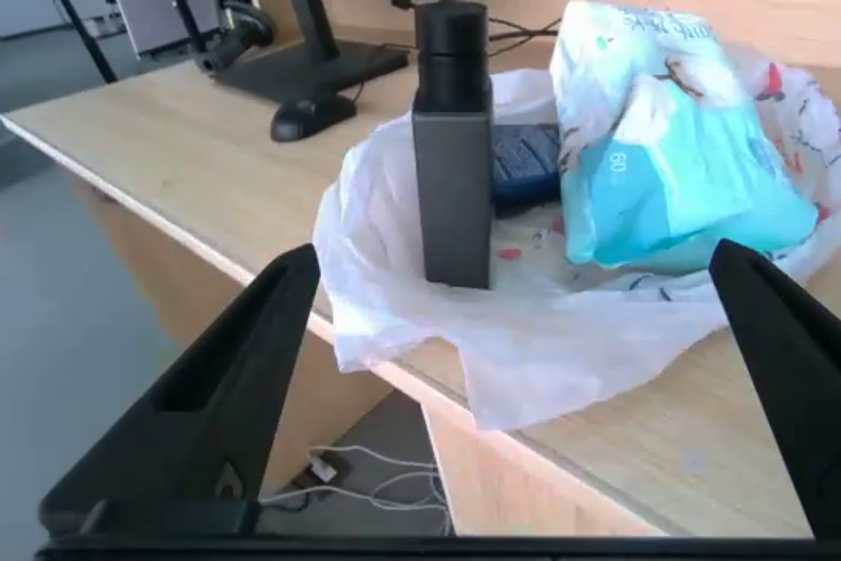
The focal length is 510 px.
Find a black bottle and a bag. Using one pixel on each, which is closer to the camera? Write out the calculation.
Black bottle: at (453, 102), depth ≈ 18.8 cm
Bag: at (598, 337), depth ≈ 21.2 cm
Compare the depths: 18.8 < 21.2
Answer: black bottle
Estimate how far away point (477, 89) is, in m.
0.190
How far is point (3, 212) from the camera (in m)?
2.767
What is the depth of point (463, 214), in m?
0.209
